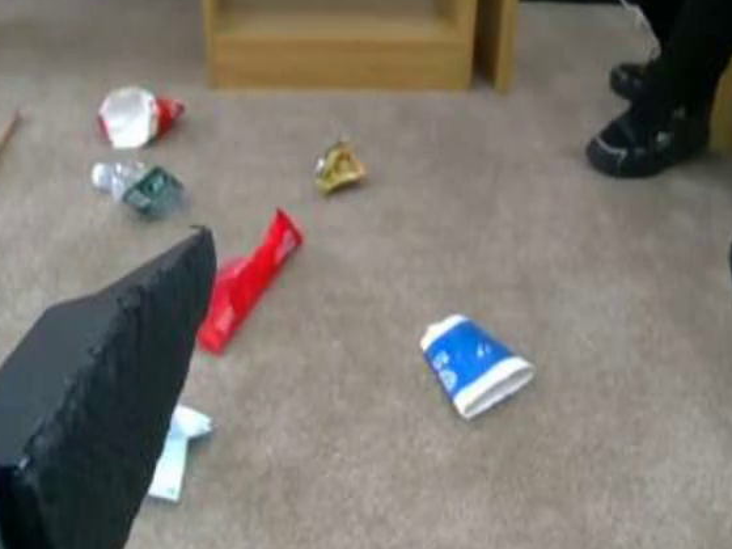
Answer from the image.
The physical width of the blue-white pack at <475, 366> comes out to 91 millimetres.
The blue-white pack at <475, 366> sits 767 millimetres from the camera.
